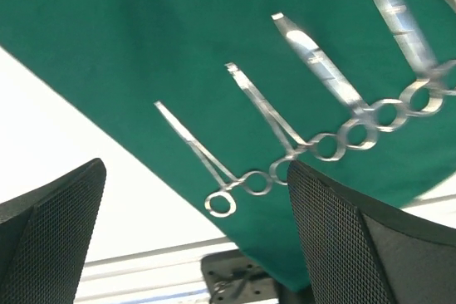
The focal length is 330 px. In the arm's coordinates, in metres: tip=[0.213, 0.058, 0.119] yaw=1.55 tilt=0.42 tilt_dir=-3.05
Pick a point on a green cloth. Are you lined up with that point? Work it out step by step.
Green cloth: at (123, 29)
Spot straight below the gripper: (204, 85)
Gap right in the image ~ -0.060 m
Gap up in the image ~ 0.043 m
Image right, in the arm's axes = (cos(yaw), sin(yaw)) = (cos(1.55), sin(1.55)) = (0.021, 1.000)
Image up, in the arm's axes = (-sin(yaw), cos(yaw)) = (-1.000, 0.021)
Move = gap right * image right + gap up * image up = -0.060 * (0.021, 1.000) + 0.043 * (-1.000, 0.021) = (-0.044, -0.059) m
New position = tip + move = (0.213, 0.058) + (-0.044, -0.059) = (0.169, -0.001) m
Distance to move = sqrt((-0.044)**2 + (-0.059)**2) = 0.074 m
Lined up (within 0.02 m)? 0.074 >= 0.02, so no
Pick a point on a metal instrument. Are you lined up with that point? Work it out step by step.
Metal instrument: at (212, 164)
Spot straight below the gripper: (204, 85)
Gap right in the image ~ 0.006 m
Gap up in the image ~ -0.072 m
Image right, in the arm's axes = (cos(yaw), sin(yaw)) = (cos(1.55), sin(1.55)) = (0.021, 1.000)
Image up, in the arm's axes = (-sin(yaw), cos(yaw)) = (-1.000, 0.021)
Move = gap right * image right + gap up * image up = 0.006 * (0.021, 1.000) + (-0.072) * (-1.000, 0.021) = (0.072, 0.004) m
New position = tip + move = (0.213, 0.058) + (0.072, 0.004) = (0.285, 0.062) m
Distance to move = sqrt(0.072**2 + 0.004**2) = 0.072 m
Lined up (within 0.02 m)? 0.072 >= 0.02, so no
